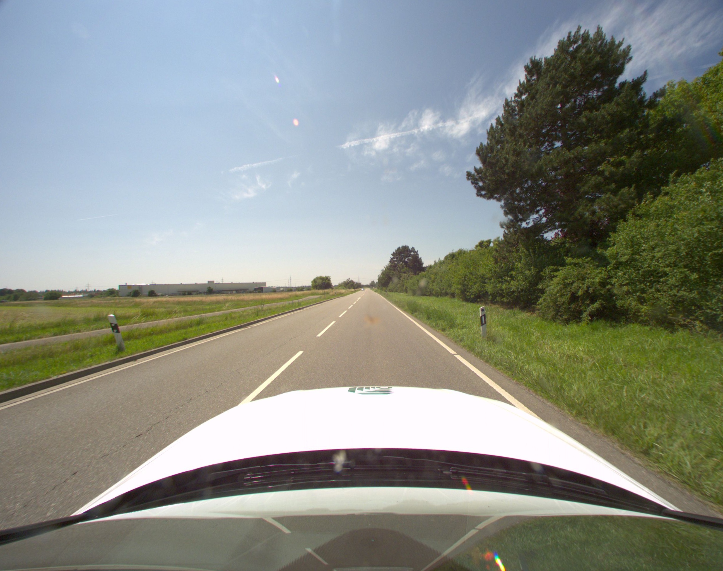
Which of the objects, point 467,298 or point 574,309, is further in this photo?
point 467,298

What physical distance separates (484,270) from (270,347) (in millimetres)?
12555

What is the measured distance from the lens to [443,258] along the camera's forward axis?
33.1 m

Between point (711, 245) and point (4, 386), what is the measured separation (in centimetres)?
1393

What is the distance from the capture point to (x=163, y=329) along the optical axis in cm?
999

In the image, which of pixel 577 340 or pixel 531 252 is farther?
pixel 531 252

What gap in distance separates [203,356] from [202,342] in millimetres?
2547

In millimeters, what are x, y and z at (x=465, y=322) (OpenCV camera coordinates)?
(3519, 1374, 9623)

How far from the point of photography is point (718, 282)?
568 centimetres

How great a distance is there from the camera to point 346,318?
1392 cm

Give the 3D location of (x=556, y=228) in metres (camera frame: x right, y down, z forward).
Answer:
(8.11, -2.33, 11.54)

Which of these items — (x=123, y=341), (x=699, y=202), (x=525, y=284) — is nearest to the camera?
(x=699, y=202)

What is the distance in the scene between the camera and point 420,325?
10.5 meters

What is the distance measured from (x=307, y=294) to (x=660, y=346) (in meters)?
66.8

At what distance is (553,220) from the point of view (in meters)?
11.8

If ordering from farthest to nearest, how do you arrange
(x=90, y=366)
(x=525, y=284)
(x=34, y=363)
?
(x=525, y=284), (x=34, y=363), (x=90, y=366)

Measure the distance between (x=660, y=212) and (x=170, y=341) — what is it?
14778 millimetres

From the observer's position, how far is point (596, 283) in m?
8.18

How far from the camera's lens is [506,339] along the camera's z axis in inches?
258

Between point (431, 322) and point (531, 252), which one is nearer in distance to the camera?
point (431, 322)

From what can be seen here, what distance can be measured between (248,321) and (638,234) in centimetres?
1479

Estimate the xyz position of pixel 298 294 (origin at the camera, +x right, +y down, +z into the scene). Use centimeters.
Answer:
(-1414, 213, 5631)

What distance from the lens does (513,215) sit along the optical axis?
55.2ft
